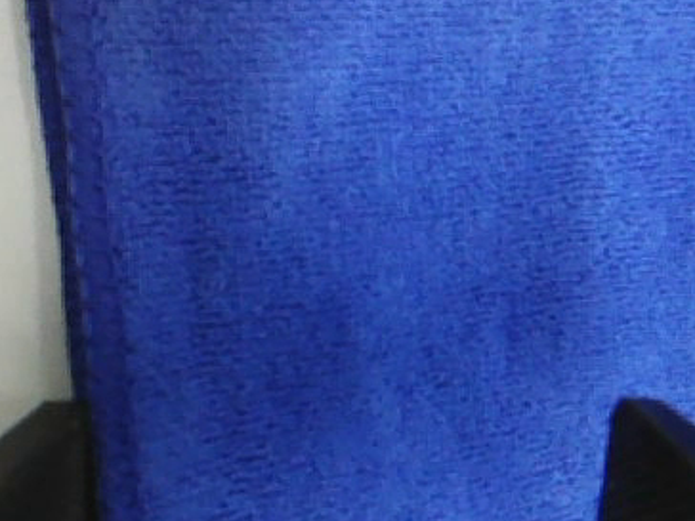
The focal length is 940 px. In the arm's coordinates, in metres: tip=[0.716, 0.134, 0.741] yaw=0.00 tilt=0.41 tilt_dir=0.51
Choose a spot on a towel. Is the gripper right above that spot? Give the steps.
Towel: at (466, 187)
Where the gripper would land: (316, 436)
Offset right in the picture ~ 0.023 m
Offset up in the picture ~ 0.034 m
Picture right, in the arm's axes = (cos(yaw), sin(yaw)) = (cos(0.00), sin(0.00)) = (1.000, 0.000)
Picture up, in the arm's axes = (-sin(yaw), cos(yaw)) = (0.000, 1.000)
Move = offset right * picture right + offset up * picture up = 0.023 * (1.000, 0.000) + 0.034 * (0.000, 1.000) = (0.023, 0.034) m
Target = tip + move = (0.716, 0.134) + (0.023, 0.034) = (0.739, 0.168) m
Length of the move = sqrt(0.023**2 + 0.034**2) = 0.041 m
Lined up (within 0.02 m)? 0.041 >= 0.02, so no
